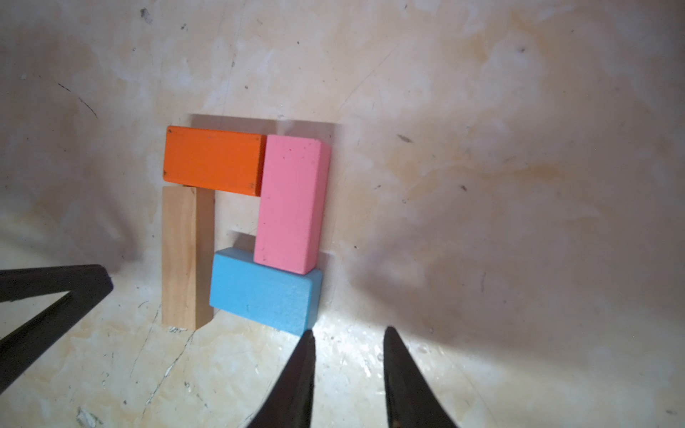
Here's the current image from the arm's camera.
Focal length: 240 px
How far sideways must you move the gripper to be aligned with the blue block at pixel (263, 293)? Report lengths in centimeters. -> Left by 4.2cm
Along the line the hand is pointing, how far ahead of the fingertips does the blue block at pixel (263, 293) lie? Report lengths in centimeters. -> 2.8cm
